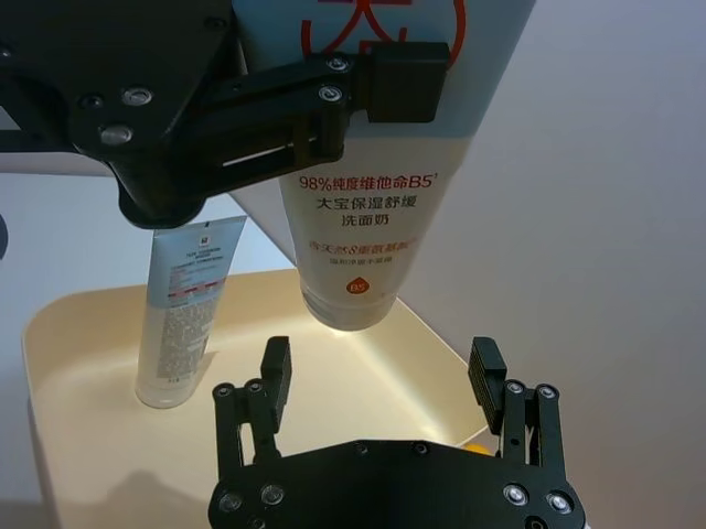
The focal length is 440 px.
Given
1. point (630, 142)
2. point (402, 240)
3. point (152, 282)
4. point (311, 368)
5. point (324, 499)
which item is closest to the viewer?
point (324, 499)

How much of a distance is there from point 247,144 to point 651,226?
329mm

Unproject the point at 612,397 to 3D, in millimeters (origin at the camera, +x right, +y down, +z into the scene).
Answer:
(208, 107, 346)

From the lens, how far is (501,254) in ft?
1.328

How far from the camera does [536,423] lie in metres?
0.138

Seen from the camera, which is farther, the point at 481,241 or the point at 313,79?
the point at 481,241

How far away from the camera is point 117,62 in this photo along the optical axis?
0.083m

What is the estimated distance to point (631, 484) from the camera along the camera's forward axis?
0.342 metres

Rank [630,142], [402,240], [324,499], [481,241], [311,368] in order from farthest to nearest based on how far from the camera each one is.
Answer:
1. [311,368]
2. [481,241]
3. [630,142]
4. [402,240]
5. [324,499]

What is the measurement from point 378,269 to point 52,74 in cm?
10.3

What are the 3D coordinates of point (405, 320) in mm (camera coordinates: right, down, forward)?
(56, 62, 486)

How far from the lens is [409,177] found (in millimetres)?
122

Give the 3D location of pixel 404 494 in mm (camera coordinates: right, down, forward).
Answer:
(12, 57, 108)

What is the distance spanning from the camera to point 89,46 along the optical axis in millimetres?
84

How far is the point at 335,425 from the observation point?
1.362 feet

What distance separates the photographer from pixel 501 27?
0.096 m

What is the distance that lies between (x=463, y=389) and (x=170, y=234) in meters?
0.310

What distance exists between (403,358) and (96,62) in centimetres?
44.5

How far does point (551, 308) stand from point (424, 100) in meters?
0.327

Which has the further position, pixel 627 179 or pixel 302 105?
pixel 627 179

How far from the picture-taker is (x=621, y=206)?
328mm

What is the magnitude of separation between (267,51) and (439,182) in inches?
2.29

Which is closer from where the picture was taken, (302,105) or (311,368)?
(302,105)
